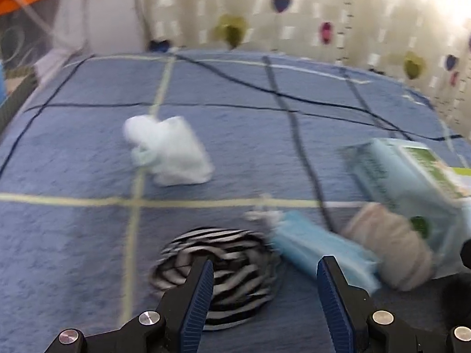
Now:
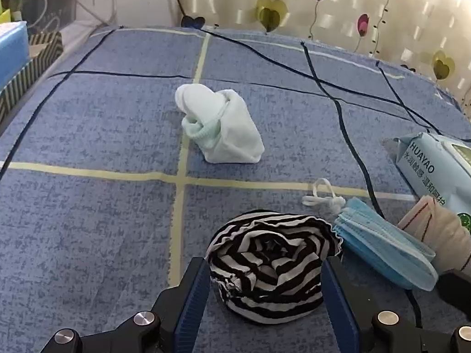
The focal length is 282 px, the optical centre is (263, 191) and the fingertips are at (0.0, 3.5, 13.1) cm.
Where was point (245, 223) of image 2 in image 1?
[186, 240]
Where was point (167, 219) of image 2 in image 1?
[123, 239]
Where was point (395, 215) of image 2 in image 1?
[343, 224]
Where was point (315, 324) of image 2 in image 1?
[254, 331]
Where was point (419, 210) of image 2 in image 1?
[362, 218]
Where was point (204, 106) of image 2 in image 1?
[151, 135]
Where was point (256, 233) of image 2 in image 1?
[192, 249]
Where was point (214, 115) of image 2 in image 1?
[160, 144]
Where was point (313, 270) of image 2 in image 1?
[251, 280]
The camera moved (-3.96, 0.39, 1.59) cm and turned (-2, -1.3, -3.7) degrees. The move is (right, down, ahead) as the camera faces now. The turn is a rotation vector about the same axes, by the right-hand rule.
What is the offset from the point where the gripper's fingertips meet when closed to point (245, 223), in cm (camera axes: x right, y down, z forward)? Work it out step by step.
Same point in image 1: (186, 240)
Lens distortion: small
Corrected for the turn = (186, 240) rotated by (2, 1.3, 3.7) degrees = (191, 225)
Shift in x = 191 − 245 = -54 px
Pixels from centre = 191 − 263 = -72 px
Depth = (focal length × move right − pixels from centre × move ahead) ÷ shift = (282 × (-3.96) − (-72) × 1.59) ÷ (-54) = (-1116.72 − (-114.48)) ÷ (-54) = -1002.24 ÷ (-54) = 18.6 cm
Right of the camera = (x − centre x) × depth ÷ focal length = (245 − 263) × 18.6 ÷ 282 = -1.2 cm
Down from the camera = (y − centre y) × depth ÷ focal length = (223 − 191) × 18.6 ÷ 282 = 2.1 cm
Offset = (right, down, depth) − fingertips = (-1.2, 2.1, 18.6) − (0.0, 3.5, 13.1) = (-1.2, -1.4, 5.5) cm
Between the fingers? no
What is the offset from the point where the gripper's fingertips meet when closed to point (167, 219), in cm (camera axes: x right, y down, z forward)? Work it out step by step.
Same point in image 1: (123, 239)
Lens distortion: too large to triangulate
Depth ≈ 18.1 cm
Right of the camera ≈ -6.4 cm
Down from the camera ≈ 1.9 cm
Offset = (right, down, depth) − fingertips = (-6.4, 1.9, 18.1) − (0.0, 3.5, 13.1) = (-6.4, -1.6, 5.0) cm
Between the fingers? no
